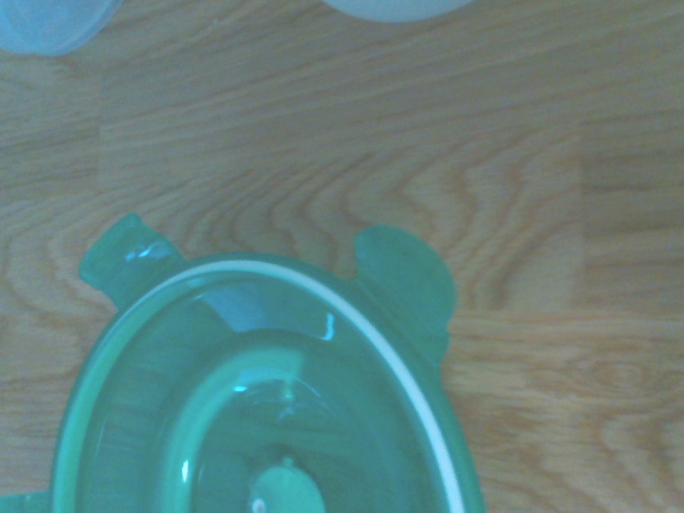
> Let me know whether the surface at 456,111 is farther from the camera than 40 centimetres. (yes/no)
No
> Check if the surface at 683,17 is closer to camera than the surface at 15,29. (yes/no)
Yes
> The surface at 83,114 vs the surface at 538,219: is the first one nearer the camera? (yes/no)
No
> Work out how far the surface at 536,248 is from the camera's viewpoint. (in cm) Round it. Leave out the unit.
19
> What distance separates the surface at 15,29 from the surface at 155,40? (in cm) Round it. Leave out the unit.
7
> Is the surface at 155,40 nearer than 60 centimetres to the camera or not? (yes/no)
Yes
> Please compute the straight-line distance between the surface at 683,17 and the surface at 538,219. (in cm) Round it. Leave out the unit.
6
